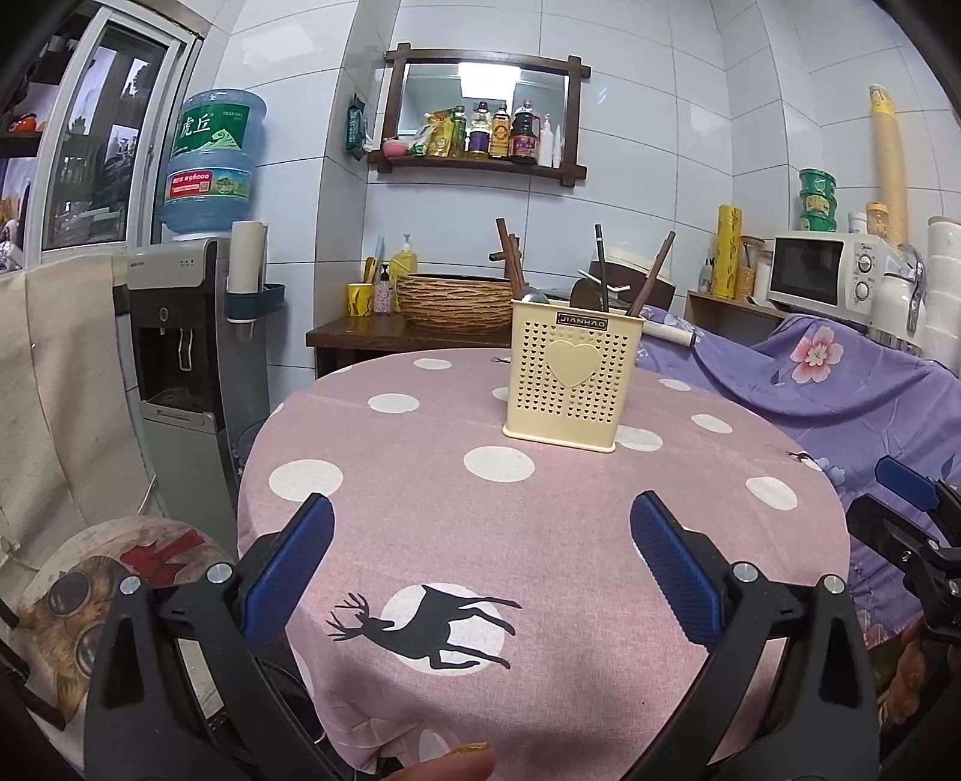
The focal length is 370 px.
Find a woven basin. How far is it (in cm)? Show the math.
Location: (442, 302)
Endpoints: (452, 331), (455, 276)
Span in pixels = sqrt((455 - 452)**2 + (331 - 276)**2) = 55 px
True span ~ 14.2 cm
Distance = focal length * true span / span in pixels = 370 * 14.2 / 55 = 95.5 cm
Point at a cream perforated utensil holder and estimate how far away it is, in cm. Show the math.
Location: (572, 359)
Endpoints: (511, 367), (627, 386)
Span in pixels = sqrt((627 - 511)**2 + (386 - 367)**2) = 118 px
True span ~ 12.9 cm
Distance = focal length * true span / span in pixels = 370 * 12.9 / 118 = 40.4 cm
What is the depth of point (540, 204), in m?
1.219
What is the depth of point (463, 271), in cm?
129.8
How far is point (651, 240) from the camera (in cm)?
125.6
